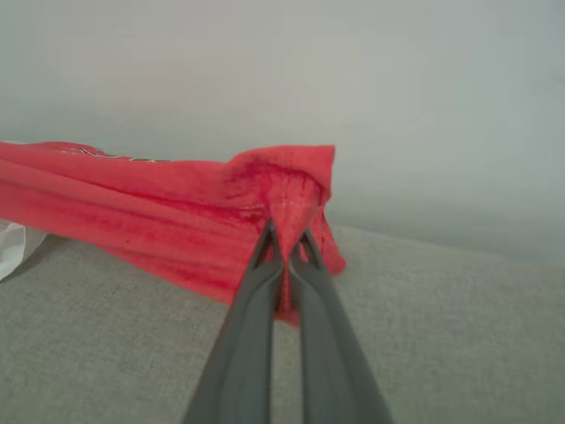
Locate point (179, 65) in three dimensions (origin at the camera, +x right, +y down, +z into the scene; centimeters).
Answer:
(-10.2, -14.6, 28.0)

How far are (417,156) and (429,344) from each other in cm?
19.7

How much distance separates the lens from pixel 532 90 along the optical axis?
0.751ft

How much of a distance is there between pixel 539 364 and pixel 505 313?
32 mm

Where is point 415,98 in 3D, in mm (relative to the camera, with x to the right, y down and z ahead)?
(120, -103, 256)

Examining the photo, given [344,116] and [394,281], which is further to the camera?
[344,116]

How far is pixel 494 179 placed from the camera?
0.980ft

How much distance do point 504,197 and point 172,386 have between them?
0.361 m

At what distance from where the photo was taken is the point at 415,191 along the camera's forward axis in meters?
0.333

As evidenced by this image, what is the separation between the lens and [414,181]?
1.060ft

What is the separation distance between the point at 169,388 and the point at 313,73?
10.29 inches

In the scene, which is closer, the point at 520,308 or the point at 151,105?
the point at 520,308

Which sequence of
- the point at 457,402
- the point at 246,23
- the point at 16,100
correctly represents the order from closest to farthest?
1. the point at 457,402
2. the point at 246,23
3. the point at 16,100

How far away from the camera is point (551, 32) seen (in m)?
0.197

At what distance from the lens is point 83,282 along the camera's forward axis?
192 mm

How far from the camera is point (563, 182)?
0.925ft

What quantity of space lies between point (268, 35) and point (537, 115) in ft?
0.803

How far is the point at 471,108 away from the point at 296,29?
0.555 ft

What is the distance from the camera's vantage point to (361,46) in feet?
0.771

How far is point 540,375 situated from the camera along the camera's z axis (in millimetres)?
155

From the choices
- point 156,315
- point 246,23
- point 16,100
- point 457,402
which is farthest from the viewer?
point 16,100

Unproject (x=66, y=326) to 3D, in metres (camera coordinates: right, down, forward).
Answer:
(-0.131, 0.070, 0.171)

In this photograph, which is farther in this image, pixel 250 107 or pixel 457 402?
pixel 250 107
